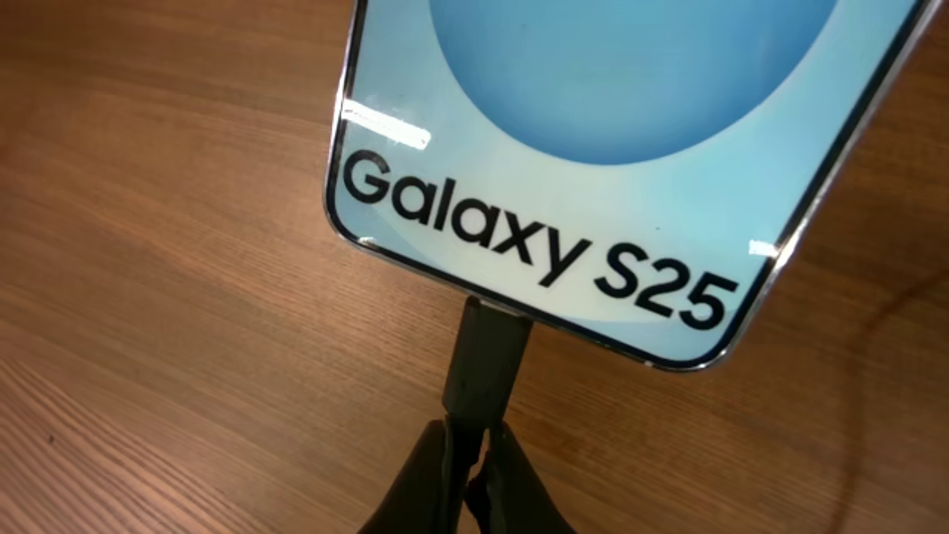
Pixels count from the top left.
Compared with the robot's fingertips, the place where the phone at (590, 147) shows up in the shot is higher.
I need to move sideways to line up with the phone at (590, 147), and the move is 1.7 cm right.
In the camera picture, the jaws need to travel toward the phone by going up.
